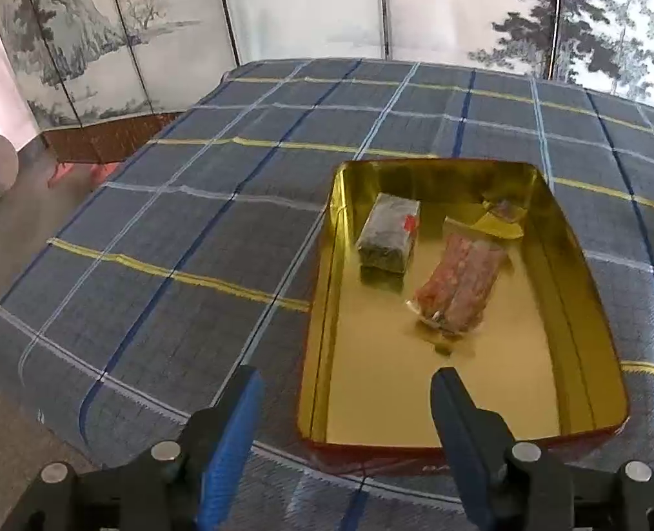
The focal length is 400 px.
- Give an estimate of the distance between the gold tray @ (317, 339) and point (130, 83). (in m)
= 1.611
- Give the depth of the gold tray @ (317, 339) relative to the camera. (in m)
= 0.229
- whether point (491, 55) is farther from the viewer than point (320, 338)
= yes
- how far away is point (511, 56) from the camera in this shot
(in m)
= 0.911
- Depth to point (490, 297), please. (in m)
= 0.273
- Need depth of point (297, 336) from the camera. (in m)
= 0.269
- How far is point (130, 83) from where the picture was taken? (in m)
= 1.370
